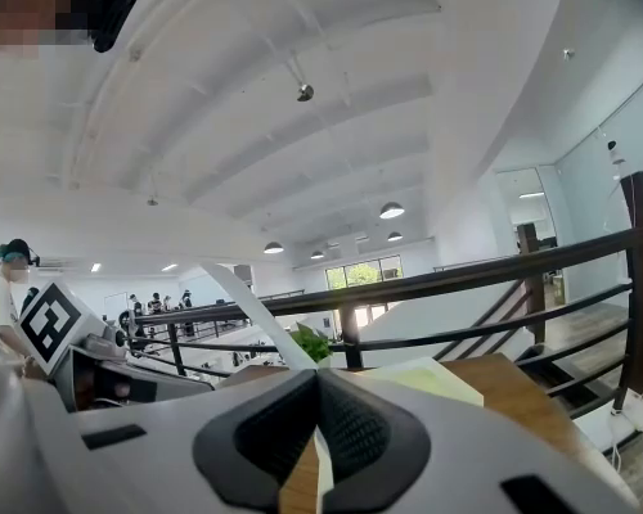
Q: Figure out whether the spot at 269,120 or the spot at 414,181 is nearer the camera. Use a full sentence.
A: Comparing how far the spot at 414,181 and the spot at 269,120 are from the camera, the nearer is the spot at 269,120.
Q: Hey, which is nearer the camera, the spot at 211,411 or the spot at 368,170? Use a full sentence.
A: The spot at 211,411 and the spot at 368,170 differ in depth, and the closer of them is the spot at 211,411.
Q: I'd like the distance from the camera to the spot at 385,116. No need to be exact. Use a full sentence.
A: The spot at 385,116 has a depth from the camera of 3.0 metres.
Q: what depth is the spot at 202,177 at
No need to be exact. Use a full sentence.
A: From the viewpoint of this photo, the spot at 202,177 is 3.5 metres away.
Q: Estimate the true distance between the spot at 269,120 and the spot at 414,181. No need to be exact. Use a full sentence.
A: The spot at 269,120 and the spot at 414,181 sit about 3.8 metres from each other.
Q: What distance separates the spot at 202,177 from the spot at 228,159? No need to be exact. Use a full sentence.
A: Taking depth into account, the spot at 202,177 and the spot at 228,159 are 0.7 metres apart.
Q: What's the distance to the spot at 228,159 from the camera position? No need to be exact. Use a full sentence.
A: The depth of the spot at 228,159 is 3.3 metres.
